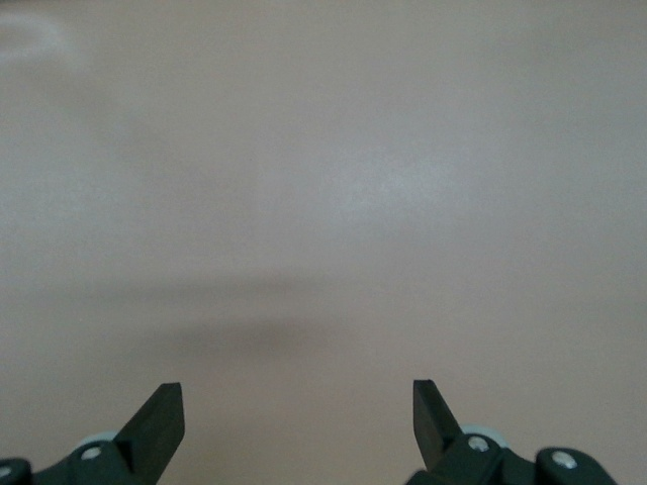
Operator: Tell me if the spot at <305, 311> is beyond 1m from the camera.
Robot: no
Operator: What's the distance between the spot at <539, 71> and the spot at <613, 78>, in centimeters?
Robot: Best guess: 11.4cm.
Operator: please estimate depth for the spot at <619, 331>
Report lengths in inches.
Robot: The depth is 24.5in.
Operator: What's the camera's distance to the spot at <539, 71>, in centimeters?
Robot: I'd say 60.4cm.
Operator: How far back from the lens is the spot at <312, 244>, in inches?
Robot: Somewhere near 24.4in.
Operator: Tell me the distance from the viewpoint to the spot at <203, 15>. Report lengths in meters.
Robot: About 0.604m.
